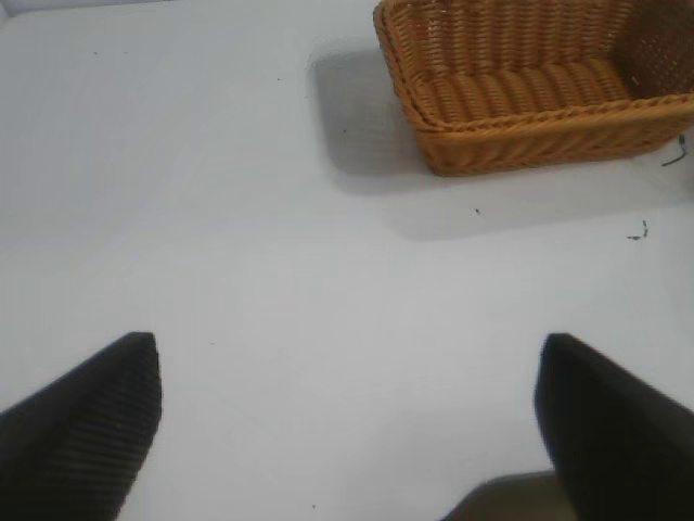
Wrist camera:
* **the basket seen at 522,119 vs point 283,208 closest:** basket seen at 522,119
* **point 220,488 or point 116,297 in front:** point 220,488
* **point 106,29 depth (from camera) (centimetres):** 57
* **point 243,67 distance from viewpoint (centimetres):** 53
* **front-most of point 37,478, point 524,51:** point 37,478
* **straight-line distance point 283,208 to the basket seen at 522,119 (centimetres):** 18
